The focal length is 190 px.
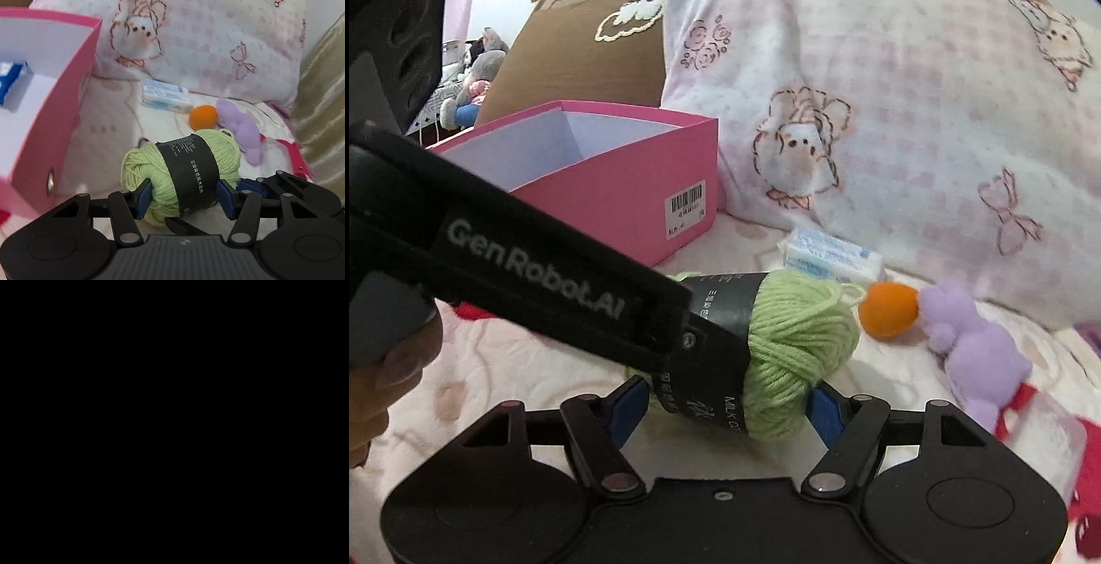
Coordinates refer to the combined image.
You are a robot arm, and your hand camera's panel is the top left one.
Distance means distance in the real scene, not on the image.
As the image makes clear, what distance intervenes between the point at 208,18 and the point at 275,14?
0.176m

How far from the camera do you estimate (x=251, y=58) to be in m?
0.334

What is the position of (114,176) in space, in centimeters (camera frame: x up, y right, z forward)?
(-4.0, -6.4, 20.0)

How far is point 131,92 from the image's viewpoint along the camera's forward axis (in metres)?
0.281

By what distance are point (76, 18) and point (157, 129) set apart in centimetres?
18.7

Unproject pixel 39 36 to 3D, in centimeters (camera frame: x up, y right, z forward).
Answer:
(13.5, -17.9, 17.7)

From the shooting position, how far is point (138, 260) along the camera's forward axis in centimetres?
4.8

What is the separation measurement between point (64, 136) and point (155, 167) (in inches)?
3.93

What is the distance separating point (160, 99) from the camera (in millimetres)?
273

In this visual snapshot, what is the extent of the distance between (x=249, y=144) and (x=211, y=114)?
8.0cm

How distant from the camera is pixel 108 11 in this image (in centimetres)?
22.2

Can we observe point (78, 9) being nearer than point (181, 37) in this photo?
Yes

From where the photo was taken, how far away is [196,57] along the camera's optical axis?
1.001 feet

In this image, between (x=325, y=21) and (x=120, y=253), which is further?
(x=325, y=21)

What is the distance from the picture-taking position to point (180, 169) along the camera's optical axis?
5.65 inches

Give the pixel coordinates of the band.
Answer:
(191, 177)

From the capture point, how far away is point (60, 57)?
0.210 meters
